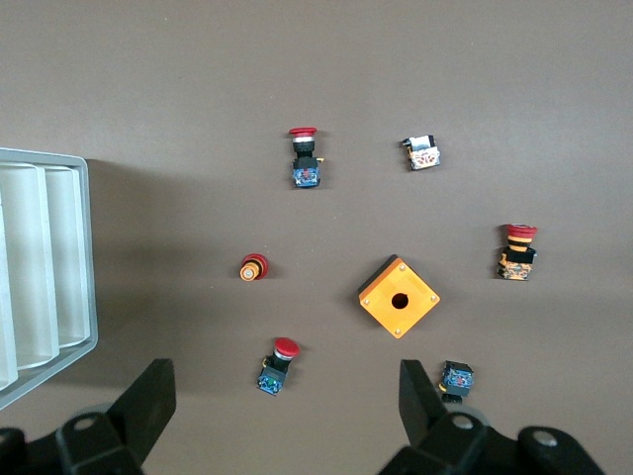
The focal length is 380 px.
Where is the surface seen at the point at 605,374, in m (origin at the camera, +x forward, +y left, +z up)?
(0.561, -0.423, -0.196)

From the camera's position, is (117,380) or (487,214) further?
(117,380)

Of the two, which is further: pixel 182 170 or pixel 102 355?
pixel 102 355

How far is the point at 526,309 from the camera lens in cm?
55.2

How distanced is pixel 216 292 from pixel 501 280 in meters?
0.41

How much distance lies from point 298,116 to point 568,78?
361 millimetres

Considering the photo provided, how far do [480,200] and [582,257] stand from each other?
0.17 metres

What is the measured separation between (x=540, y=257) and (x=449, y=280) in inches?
5.16

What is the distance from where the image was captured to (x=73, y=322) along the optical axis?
55.8cm

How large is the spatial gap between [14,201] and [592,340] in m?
0.80

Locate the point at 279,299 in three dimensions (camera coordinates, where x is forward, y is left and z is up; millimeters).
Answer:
(564, 59, -84)

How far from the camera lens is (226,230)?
552 millimetres

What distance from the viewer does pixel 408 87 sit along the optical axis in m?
0.51

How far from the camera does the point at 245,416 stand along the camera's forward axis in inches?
23.42

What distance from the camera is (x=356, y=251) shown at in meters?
0.55

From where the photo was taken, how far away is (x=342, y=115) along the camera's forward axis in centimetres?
52.1

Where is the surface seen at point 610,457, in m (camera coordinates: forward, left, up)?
(0.581, -0.443, -0.328)

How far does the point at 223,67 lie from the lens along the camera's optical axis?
0.52 metres

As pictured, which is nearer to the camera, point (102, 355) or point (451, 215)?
point (451, 215)

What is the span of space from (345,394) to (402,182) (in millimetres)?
327

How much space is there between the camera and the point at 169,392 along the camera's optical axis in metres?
0.15
